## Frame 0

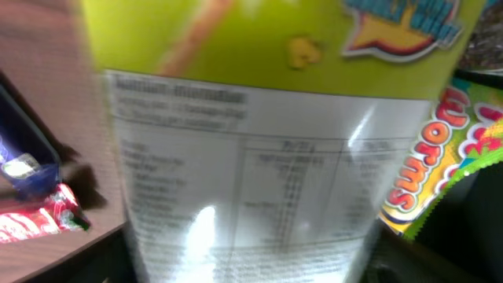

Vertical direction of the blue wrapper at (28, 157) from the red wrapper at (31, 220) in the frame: up
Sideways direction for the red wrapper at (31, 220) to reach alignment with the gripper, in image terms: right.
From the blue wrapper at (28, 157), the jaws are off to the right as seen in the photo.
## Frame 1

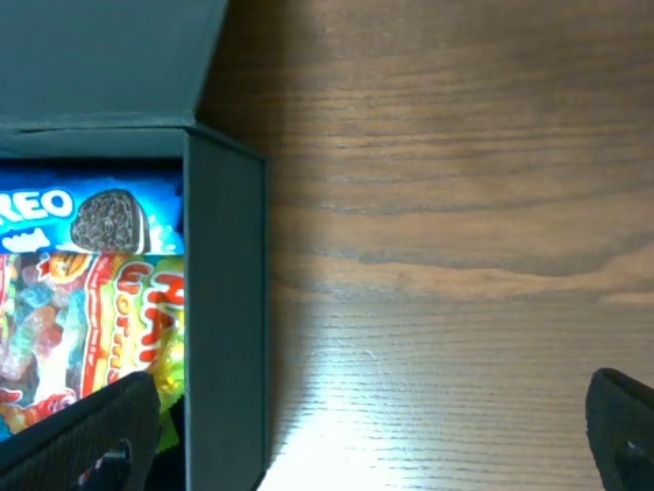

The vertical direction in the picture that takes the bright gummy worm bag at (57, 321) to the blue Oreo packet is up.
